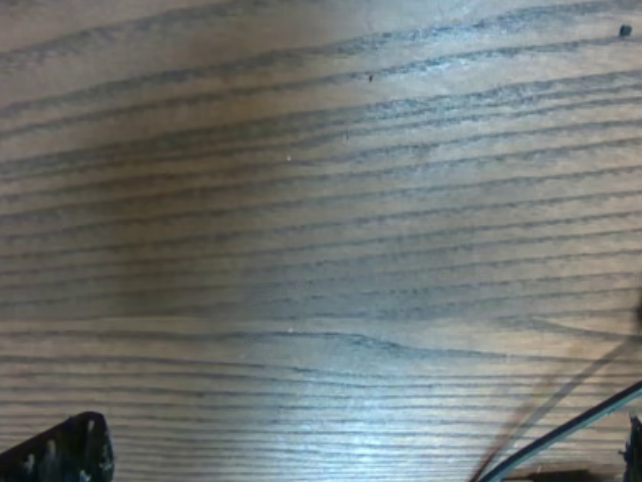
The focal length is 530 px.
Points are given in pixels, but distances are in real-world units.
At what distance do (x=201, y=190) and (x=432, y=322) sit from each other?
8.8 centimetres

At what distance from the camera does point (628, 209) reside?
0.169m

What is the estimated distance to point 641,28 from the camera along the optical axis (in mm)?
152

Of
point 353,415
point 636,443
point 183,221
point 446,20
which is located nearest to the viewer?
point 636,443

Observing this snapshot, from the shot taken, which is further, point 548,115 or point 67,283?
point 67,283

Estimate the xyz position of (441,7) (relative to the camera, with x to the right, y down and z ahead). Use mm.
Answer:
(35, -67, 152)

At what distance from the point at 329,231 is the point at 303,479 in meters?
0.101

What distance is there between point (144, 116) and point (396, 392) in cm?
12.5

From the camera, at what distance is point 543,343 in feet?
0.606

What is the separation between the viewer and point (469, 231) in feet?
0.566

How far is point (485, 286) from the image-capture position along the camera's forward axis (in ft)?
0.585

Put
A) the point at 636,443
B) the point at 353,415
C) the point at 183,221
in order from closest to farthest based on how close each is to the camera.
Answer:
the point at 636,443 < the point at 183,221 < the point at 353,415

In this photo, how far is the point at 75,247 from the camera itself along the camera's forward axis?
0.177 m

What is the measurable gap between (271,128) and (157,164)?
0.037 meters

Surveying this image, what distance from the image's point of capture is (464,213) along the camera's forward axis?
0.171m

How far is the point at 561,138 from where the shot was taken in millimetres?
163

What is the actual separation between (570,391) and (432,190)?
0.317ft

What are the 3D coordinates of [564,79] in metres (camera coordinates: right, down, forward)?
(0.075, -0.050, 0.157)

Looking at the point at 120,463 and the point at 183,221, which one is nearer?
the point at 183,221

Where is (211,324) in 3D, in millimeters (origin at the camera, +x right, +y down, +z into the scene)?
(-37, 28, 184)

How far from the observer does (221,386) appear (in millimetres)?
192

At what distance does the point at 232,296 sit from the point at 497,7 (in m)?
0.122

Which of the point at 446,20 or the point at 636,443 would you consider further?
the point at 446,20
